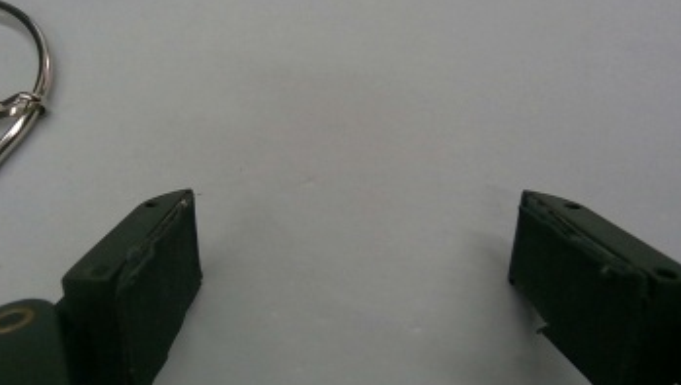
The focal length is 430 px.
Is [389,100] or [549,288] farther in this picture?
[389,100]

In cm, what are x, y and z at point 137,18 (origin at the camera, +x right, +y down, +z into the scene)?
(-7.1, -6.1, 14.3)

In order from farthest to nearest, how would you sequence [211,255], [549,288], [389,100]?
[389,100] → [211,255] → [549,288]

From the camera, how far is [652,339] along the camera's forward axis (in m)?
0.063

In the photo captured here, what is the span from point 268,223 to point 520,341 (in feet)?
0.220

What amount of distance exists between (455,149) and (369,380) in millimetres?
68

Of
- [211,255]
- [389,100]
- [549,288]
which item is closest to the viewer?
[549,288]

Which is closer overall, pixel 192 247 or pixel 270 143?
pixel 192 247

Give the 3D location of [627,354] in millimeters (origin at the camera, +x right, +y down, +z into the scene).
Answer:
(42, 24, 64)

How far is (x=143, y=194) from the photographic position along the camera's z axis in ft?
0.368

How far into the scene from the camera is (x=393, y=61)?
0.140m

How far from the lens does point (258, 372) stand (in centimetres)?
9.3

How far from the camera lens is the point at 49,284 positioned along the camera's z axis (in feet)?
0.323

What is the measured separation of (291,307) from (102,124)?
7.9 cm

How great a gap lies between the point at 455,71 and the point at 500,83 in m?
0.015

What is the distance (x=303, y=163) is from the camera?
12.0 cm

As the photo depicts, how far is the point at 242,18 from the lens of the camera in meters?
0.146

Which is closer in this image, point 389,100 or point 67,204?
point 67,204

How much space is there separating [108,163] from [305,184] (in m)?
0.056

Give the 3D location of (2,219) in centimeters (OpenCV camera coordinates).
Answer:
(-8.8, 0.7, 10.6)

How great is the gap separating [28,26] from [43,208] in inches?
2.74

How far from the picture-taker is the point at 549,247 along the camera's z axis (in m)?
0.080

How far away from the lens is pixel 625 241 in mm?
71
